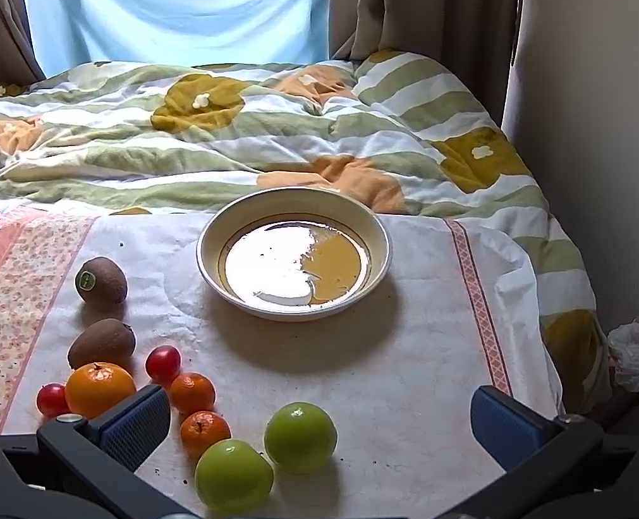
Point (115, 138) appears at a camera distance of 107.9 cm.
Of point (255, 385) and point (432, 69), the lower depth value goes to point (255, 385).
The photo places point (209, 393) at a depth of 36.4 cm.
